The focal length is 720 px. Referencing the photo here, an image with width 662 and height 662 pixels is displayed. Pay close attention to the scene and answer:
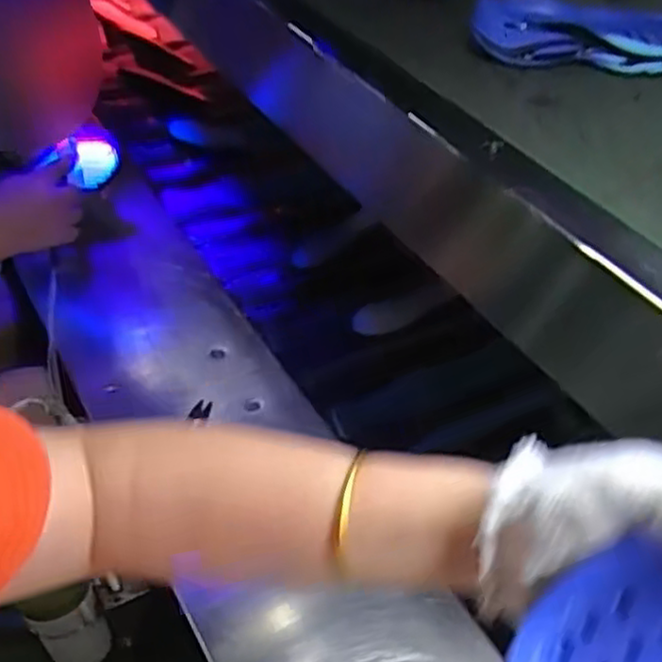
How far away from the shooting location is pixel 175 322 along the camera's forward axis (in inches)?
41.14

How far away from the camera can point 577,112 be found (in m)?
0.55

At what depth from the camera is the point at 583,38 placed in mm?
601

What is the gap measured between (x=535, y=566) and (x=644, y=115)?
410mm

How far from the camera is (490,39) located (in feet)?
1.99

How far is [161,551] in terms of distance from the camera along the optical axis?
1.047ft

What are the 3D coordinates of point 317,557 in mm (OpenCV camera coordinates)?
(-6, 102, 315)

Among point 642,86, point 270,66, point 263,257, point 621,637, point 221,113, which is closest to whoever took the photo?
point 621,637

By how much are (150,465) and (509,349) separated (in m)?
0.79

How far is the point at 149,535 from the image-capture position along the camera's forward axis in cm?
31.8

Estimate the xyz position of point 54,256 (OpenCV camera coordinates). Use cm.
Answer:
(-37.4, -9.6, 103.8)

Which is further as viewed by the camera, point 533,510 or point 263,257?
point 263,257

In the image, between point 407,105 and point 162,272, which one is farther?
point 162,272

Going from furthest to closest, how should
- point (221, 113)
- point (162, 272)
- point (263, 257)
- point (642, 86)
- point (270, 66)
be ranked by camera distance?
1. point (221, 113)
2. point (263, 257)
3. point (162, 272)
4. point (270, 66)
5. point (642, 86)

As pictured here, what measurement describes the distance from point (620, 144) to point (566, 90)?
0.11 m

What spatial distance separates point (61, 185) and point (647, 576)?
0.89 meters

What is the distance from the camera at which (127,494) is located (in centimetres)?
32.1

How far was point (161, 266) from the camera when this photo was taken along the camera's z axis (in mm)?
1079

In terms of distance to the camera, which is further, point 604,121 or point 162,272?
point 162,272

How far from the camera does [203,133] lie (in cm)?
141.6

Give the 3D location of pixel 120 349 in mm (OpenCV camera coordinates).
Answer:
(-309, 32, 1101)

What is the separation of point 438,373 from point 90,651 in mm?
591
